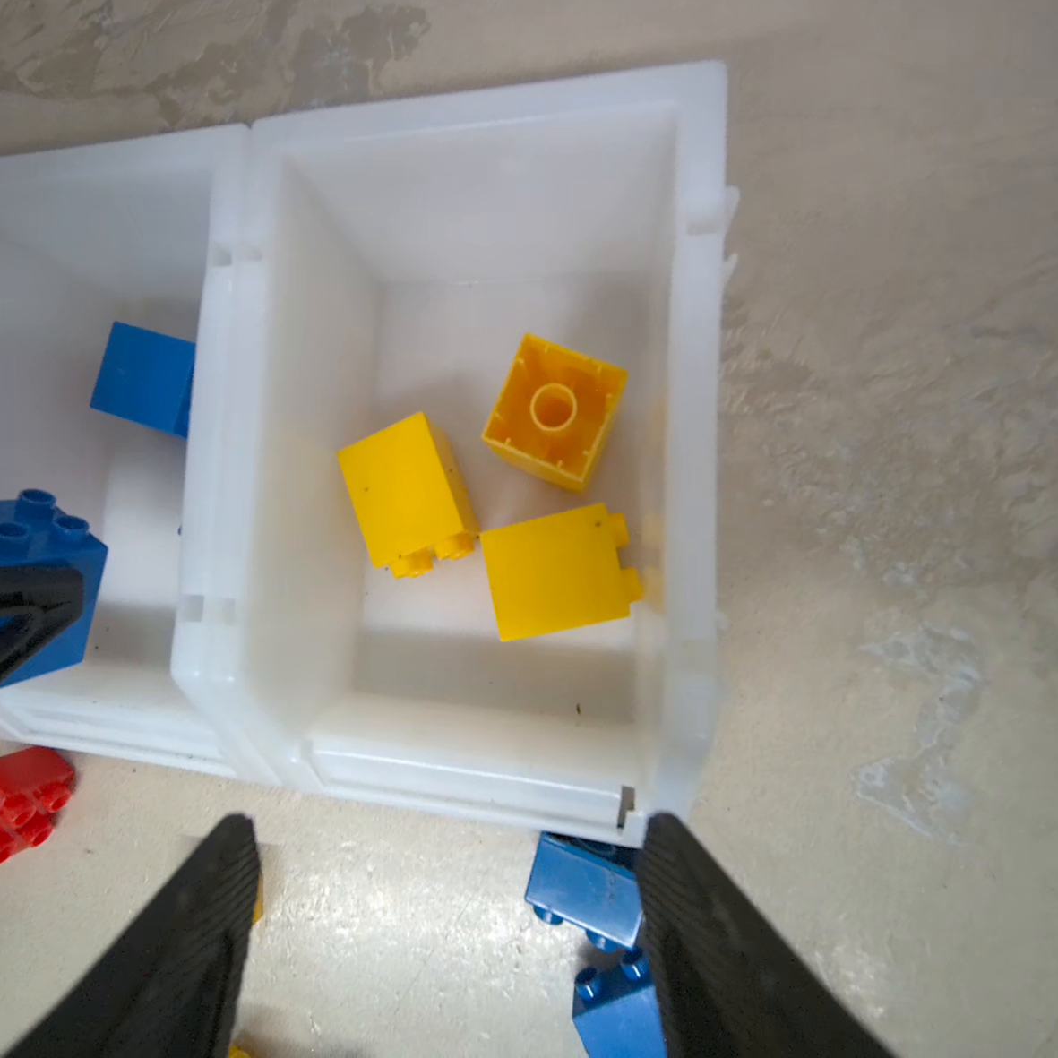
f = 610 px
Which direction, right or left, gets the yellow brick at pixel (x=563, y=585) over to the small blue brick at pixel (x=145, y=376)?
left
Direction in the image for moving the yellow brick at pixel (x=563, y=585) to the small blue brick at pixel (x=145, y=376)? Answer up or down.
up
If the gripper fingers can only open to 0.022 meters, is the yellow brick at pixel (x=563, y=585) too wide to fit between them? Answer yes or no.
yes
Can you confirm whether the yellow lego at pixel (x=551, y=417) is narrower than 0.06 meters? Answer yes or no.
yes
